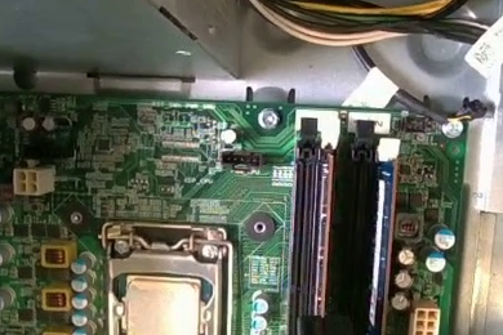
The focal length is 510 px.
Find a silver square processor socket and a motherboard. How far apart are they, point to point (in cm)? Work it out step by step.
Silver square processor socket: pixel (161, 325), depth ≈ 20.8 cm
Motherboard: pixel (116, 245), depth ≈ 20.6 cm
Difference in the image plane ≈ 3.7 cm
Depth difference = 20.8 − 20.6 = 0.2 cm
Distance = √(difference in the image plane² + depth difference²) = √(3.7² + 0.2²) = 3.7 cm
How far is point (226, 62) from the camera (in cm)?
16.6
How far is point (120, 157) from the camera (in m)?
0.20
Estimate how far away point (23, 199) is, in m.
0.21
